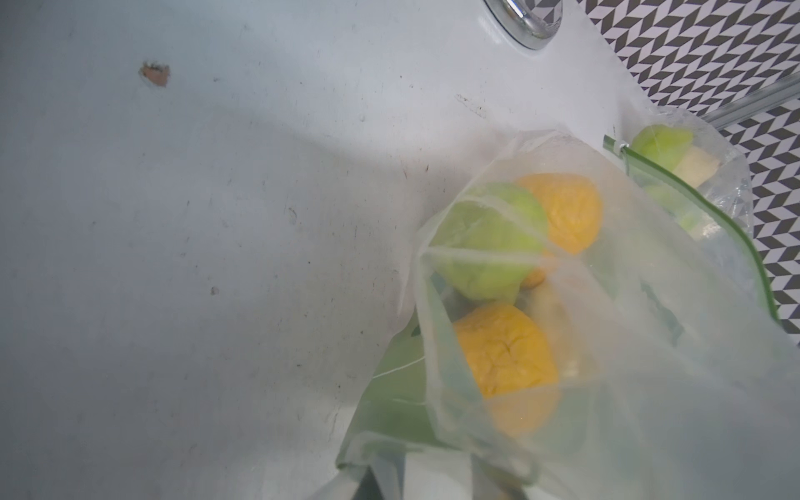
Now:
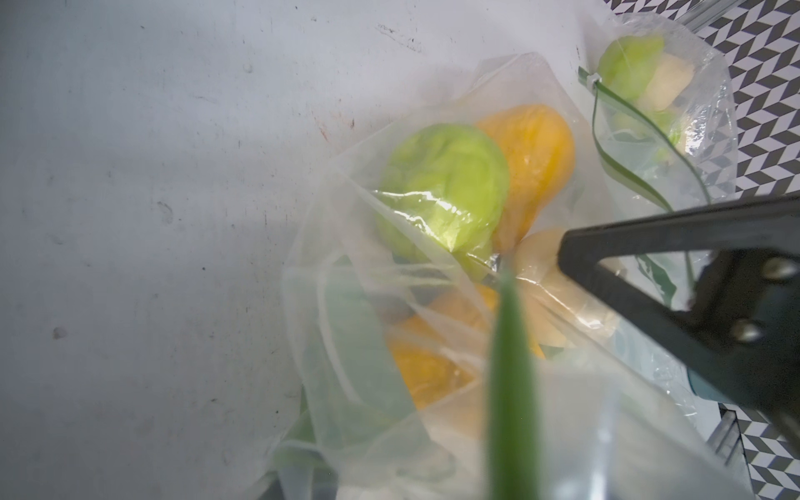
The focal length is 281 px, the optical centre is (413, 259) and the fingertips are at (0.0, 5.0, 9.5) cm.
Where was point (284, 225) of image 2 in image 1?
[367, 239]
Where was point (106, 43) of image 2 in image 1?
[277, 92]
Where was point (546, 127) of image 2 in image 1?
[582, 195]
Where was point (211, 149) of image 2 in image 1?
[328, 174]
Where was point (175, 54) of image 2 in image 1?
[317, 103]
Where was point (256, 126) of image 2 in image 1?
[360, 161]
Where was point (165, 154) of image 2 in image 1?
[299, 174]
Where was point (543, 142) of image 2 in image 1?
[580, 206]
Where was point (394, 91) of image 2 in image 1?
[461, 147]
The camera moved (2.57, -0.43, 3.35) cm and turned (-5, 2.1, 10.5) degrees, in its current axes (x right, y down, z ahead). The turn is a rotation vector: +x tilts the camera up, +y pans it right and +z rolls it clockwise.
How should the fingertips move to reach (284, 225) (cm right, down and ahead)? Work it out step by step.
Match in image 1: (367, 239)
Lens distortion: small
Corrected for the turn = (367, 239) rotated by (5, -2.1, -10.5) degrees = (351, 224)
Disparity in x = 351 − 284 = 67 px
Pixels from centre = 351 − 413 = -62 px
Depth = (focal length × move right − pixels from centre × move ahead) ÷ disparity = (281 × 2.57 − (-62) × 3.35) ÷ 67 = (722.17 − (-207.7)) ÷ 67 = 929.87 ÷ 67 = 13.9 cm
Right of the camera = (x − centre x) × depth ÷ focal length = (284 − 413) × 13.9 ÷ 281 = -6.4 cm
Down from the camera = (y − centre y) × depth ÷ focal length = (225 − 259) × 13.9 ÷ 281 = -1.7 cm
Offset = (right, down, depth) − fingertips = (-6.4, -1.7, 13.9) − (0.0, 5.0, 9.5) = (-6.4, -6.7, 4.4) cm
Would the fingertips close on that exact spot? no
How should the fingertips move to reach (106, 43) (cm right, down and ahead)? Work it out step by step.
Match in image 1: (277, 92)
Lens distortion: small
Corrected for the turn = (277, 92) rotated by (5, -2.1, -10.5) degrees = (223, 84)
Disparity in x = 223 − 106 = 117 px
Pixels from centre = 223 − 413 = -190 px
Depth = (focal length × move right − pixels from centre × move ahead) ÷ disparity = (281 × 2.57 − (-190) × 3.35) ÷ 117 = (722.17 − (-636.5)) ÷ 117 = 1358.67 ÷ 117 = 11.6 cm
Right of the camera ≈ -12.7 cm
Down from the camera ≈ -8.4 cm
Offset = (right, down, depth) − fingertips = (-12.7, -8.4, 11.6) − (0.0, 5.0, 9.5) = (-12.7, -13.4, 2.1) cm
Would the fingertips close on that exact spot? no
